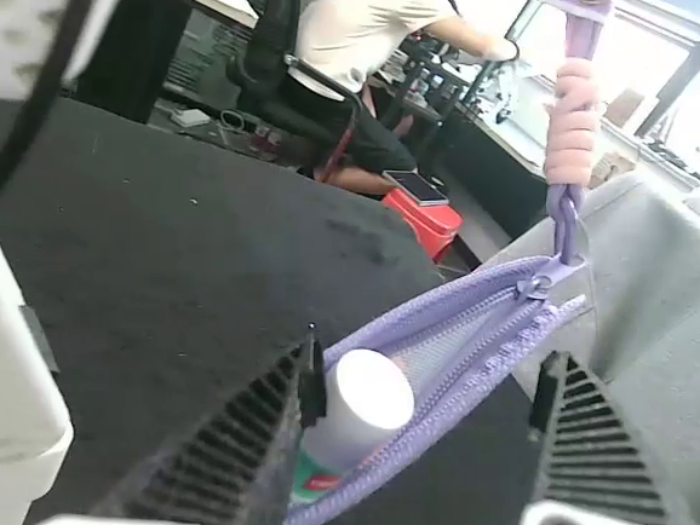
Range to pixel (607, 462)? Answer: About 0.09 metres.
What distance separates pixel (188, 450) from the camera? Answer: About 0.09 metres.
distance from camera to pixel (217, 190)? Answer: About 0.48 metres.
what is distance of pixel (221, 172) to the camera Answer: About 0.50 metres.
Distance of pixel (590, 502) relative to pixel (153, 467)? Answer: About 0.07 metres.
Tell me if pixel (590, 502) is farther away than pixel (477, 483). True or false? Answer: False.
I want to know how far pixel (153, 467) is from the camera. Answer: About 0.09 metres.
